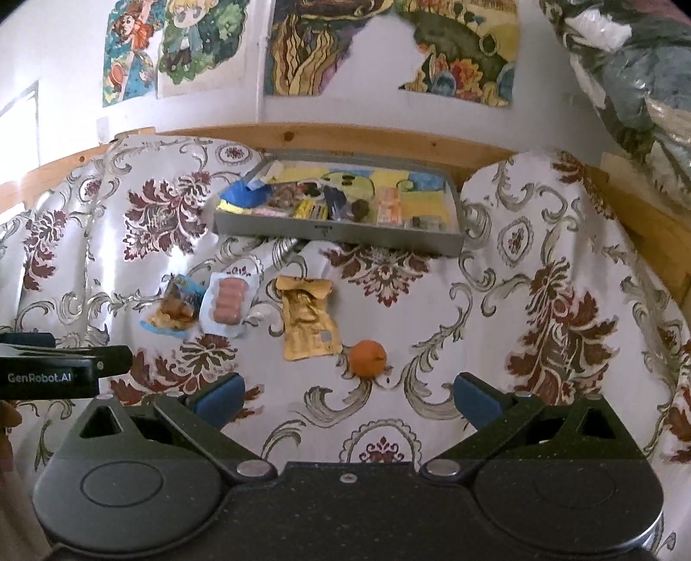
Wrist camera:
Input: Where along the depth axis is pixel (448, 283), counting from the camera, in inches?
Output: 14.9 in
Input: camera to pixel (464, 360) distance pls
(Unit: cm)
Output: 31.0 cm
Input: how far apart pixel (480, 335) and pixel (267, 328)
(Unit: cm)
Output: 23.5 cm
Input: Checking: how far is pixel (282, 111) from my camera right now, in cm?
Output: 61.0 cm
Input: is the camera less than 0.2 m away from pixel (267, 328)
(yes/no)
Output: no
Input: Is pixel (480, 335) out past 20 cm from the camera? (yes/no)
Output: yes
